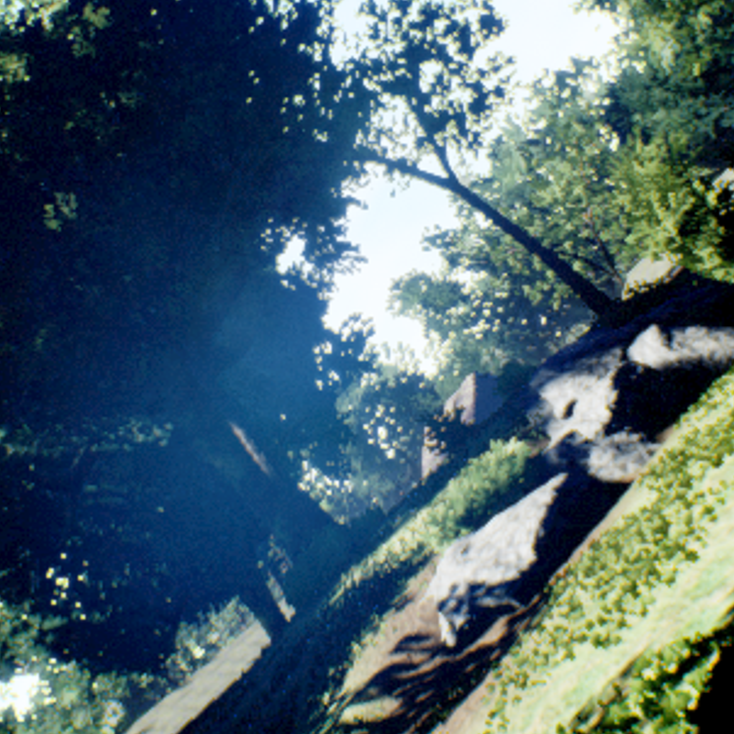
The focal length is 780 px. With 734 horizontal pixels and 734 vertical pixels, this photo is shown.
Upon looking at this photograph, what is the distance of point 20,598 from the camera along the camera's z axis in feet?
144

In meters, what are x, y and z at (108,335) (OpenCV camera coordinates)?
(-9.30, -1.29, 27.94)

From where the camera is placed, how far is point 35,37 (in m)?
26.8

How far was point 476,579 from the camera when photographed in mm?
14280

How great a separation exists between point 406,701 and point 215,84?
22.4m

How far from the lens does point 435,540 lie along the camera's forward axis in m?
16.7

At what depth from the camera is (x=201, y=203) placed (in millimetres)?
33539

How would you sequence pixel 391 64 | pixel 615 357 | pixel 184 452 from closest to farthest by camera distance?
pixel 615 357 → pixel 391 64 → pixel 184 452

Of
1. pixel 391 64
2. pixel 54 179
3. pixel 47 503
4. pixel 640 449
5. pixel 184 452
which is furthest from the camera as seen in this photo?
pixel 184 452

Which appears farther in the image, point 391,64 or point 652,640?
point 391,64

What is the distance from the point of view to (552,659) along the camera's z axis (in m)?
8.54

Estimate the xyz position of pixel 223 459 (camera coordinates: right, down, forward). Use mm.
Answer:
(-5980, 3559, 33169)

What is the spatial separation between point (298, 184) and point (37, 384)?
13244 millimetres

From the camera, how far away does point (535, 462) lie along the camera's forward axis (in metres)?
17.2

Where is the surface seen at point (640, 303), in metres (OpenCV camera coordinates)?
(8.26, -2.08, 23.95)

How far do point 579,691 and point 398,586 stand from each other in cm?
994

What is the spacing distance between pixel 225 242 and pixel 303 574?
13180 mm

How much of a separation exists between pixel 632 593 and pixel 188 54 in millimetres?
26711

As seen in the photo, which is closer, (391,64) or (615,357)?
(615,357)

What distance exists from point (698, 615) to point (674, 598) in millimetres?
862

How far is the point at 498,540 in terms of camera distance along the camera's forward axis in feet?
49.0

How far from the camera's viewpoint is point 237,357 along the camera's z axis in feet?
120

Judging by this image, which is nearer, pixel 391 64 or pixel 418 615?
pixel 418 615
